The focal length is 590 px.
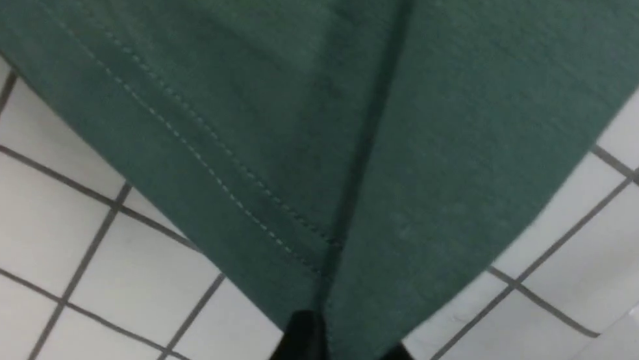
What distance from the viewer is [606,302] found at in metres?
0.186

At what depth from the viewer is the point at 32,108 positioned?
0.166 m

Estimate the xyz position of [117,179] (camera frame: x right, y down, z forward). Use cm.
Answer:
(-5.9, 0.0, 17.4)

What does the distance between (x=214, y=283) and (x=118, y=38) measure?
8.1 centimetres

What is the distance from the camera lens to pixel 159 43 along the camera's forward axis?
154mm

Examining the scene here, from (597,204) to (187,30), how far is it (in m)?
0.125

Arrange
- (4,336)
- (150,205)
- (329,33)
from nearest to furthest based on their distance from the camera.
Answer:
(329,33) < (150,205) < (4,336)

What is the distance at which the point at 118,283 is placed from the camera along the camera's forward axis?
19.2 centimetres

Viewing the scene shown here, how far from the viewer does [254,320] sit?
19.6 centimetres

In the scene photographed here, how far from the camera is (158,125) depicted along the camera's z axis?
162mm

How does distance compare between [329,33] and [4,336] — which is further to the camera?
[4,336]

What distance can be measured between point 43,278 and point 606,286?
181 mm

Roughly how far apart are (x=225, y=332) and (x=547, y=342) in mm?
109

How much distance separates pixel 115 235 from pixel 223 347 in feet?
0.180

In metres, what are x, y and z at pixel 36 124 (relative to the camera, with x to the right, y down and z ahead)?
(-0.080, -0.016, 0.168)

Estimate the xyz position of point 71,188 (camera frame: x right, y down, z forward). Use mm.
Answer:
(-74, 3, 177)

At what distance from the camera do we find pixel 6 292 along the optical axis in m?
0.196

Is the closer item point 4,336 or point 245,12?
point 245,12

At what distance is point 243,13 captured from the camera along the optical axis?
0.149 m

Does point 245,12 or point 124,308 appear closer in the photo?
point 245,12

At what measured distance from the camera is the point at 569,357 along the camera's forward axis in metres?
0.197

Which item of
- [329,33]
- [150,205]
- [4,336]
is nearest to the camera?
[329,33]

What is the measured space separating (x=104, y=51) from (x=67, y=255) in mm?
70
